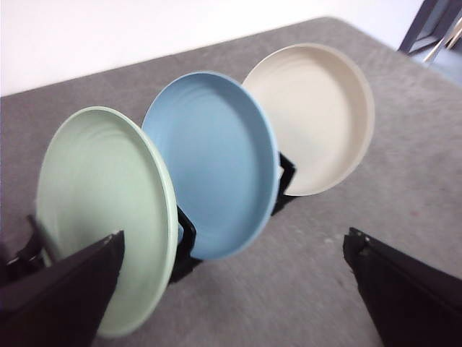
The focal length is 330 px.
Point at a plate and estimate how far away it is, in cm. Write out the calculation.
Pixel: (313, 93)
Opposite edges: (290, 46), (342, 179)
Span in pixels = √((342 - 290)² + (179 - 46)²) = 143 px
Physical span ≈ 20.3 cm
Depth = focal length × physical span / span in pixels = 330 × 20.3 / 143 = 46.8 cm
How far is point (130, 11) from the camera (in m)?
0.59
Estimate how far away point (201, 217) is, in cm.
39.1
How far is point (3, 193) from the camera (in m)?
0.43
